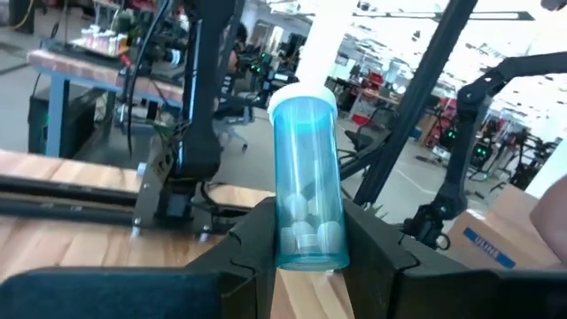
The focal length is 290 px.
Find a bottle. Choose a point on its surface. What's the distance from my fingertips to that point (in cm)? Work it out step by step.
Where the fingertips would meet: pixel (312, 212), depth ~ 11.0 cm
Bottle: pixel (302, 109), depth ~ 10.8 cm
Ahead = object depth - fingertip depth = 10.8 - 11.0 = -0.2 cm
Right of the fingertips ~ -0.4 cm
Down from the fingertips ~ -3.9 cm
Distance = sqrt(ahead**2 + right**2 + down**2) = sqrt((-0.2)**2 + (-0.4)**2 + (-3.9)**2) = 3.9 cm
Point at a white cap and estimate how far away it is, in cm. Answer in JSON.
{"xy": [296, 89], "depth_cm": 11.1}
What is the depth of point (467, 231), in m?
2.632
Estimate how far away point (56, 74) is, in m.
1.188
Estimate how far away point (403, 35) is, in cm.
453.1
